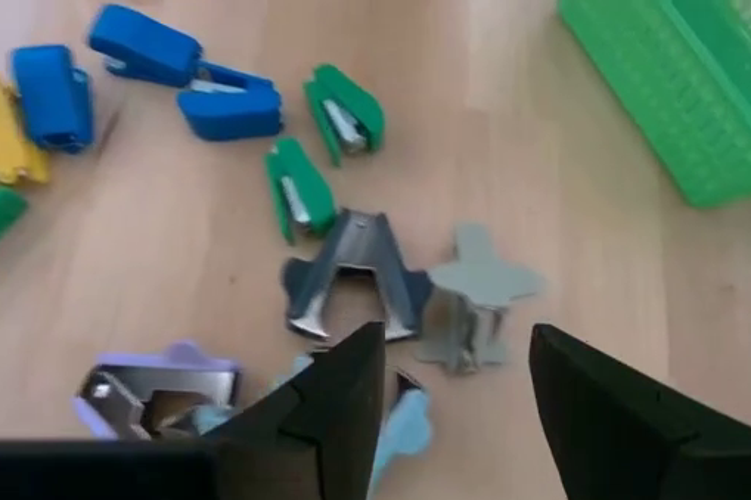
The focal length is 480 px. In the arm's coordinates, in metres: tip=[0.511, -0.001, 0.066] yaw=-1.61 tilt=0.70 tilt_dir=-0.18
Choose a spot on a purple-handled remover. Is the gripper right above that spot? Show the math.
Purple-handled remover: at (127, 376)
Going straight down, the gripper lands at: (425, 381)
Offset right in the image ≈ -0.099 m
Offset up in the image ≈ -0.002 m
Image right, in the arm's axes = (cos(yaw), sin(yaw)) = (cos(-1.61), sin(-1.61)) = (-0.039, -0.999)
Image up, in the arm's axes = (-sin(yaw), cos(yaw)) = (0.999, -0.039)
Move = offset right * image right + offset up * image up = -0.099 * (-0.039, -0.999) + (-0.002) * (0.999, -0.039) = (0.002, 0.099) m
New position = tip + move = (0.511, -0.001) + (0.002, 0.099) = (0.513, 0.098) m
Length of the move = sqrt(0.002^2 + 0.099^2) = 0.099 m
Lined up (within 0.02 m)? 0.099 >= 0.02, so no
